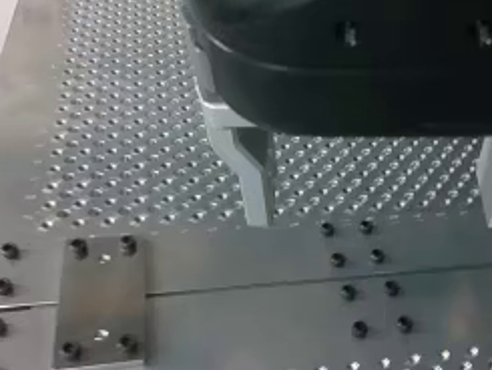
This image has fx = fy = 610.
Question: Which is closer to the camera if you compare the perforated table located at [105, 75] and the screwed plate?
Answer: the screwed plate

Question: 10 cm of clearance, enough for the screwed plate? Answer yes or no.
Answer: yes

